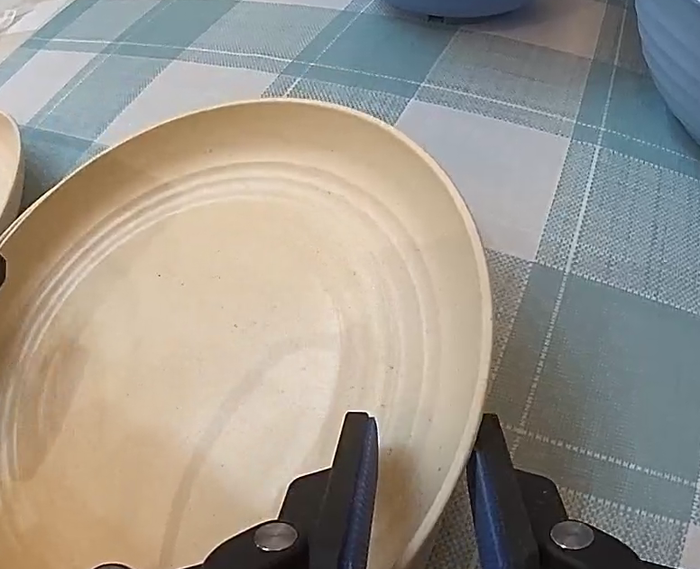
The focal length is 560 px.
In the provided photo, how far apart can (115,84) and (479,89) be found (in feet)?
0.709

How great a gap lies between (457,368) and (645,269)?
0.321ft

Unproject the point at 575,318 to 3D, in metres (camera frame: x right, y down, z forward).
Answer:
(0.074, 0.011, 0.172)

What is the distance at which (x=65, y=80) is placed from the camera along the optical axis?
320 mm

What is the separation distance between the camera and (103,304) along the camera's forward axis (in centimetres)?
19.6

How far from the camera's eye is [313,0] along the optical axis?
320 mm

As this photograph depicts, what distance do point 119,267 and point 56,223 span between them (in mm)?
35

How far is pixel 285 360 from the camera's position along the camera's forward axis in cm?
16.7

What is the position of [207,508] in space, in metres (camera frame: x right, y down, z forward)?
(-0.043, 0.065, 0.149)

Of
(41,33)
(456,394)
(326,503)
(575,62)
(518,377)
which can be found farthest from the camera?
(41,33)

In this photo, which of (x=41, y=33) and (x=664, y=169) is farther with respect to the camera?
(x=41, y=33)

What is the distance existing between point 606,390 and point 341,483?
0.102 meters

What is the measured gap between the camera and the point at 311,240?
181 millimetres

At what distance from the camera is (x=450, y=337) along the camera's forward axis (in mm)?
137

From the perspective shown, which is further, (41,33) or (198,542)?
(41,33)

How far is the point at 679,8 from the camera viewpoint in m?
0.145

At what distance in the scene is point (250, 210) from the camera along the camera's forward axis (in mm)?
194

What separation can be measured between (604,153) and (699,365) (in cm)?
10.0

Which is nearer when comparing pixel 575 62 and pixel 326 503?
pixel 326 503

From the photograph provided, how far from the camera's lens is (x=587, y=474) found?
0.470 feet

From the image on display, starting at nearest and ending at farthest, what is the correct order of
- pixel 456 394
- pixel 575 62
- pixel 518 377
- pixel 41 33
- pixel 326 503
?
pixel 326 503
pixel 456 394
pixel 518 377
pixel 575 62
pixel 41 33

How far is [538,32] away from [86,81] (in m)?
0.277

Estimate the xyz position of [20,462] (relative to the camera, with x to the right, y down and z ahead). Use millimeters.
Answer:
(-120, 61, 165)
